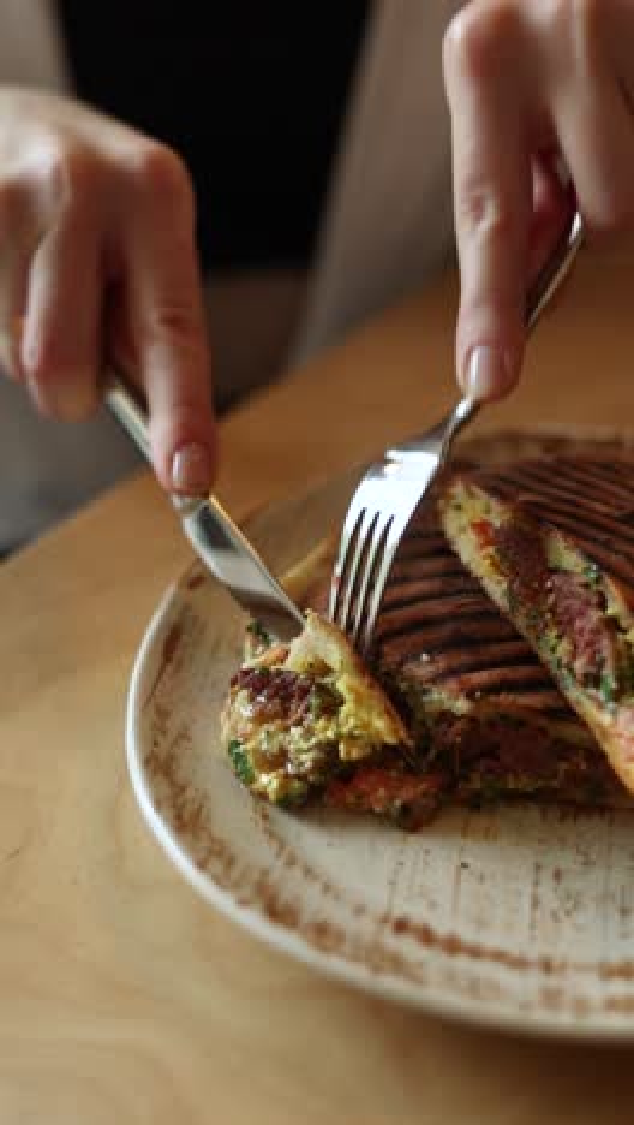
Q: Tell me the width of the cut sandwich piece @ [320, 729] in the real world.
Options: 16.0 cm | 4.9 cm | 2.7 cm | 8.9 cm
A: 4.9 cm
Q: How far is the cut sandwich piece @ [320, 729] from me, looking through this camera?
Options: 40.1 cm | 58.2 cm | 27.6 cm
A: 58.2 cm
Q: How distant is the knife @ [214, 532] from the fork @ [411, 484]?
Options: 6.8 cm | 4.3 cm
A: 6.8 cm
